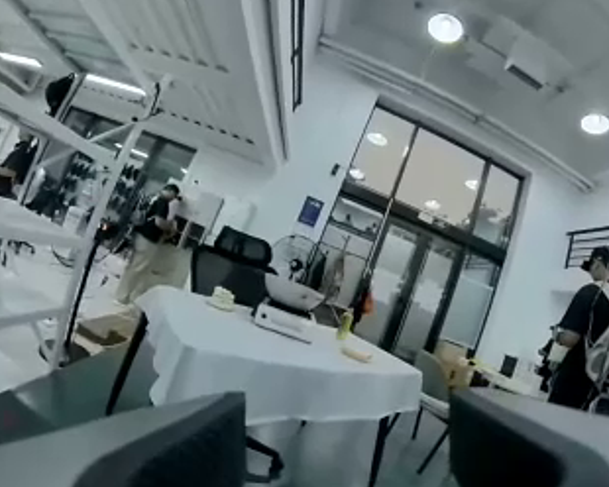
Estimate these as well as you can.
Input: How far into the scene is point x=411, y=252, counting from the camera in m?
Output: 5.03
Input: What's the camera depth reading for point x=112, y=324 in m?
Output: 2.61
Input: If I'm looking through this camera, how far away is point x=297, y=20 in m?
Output: 3.04
Input: What depth would a depth sensor at the camera report for point x=340, y=105 in m?
Output: 4.97
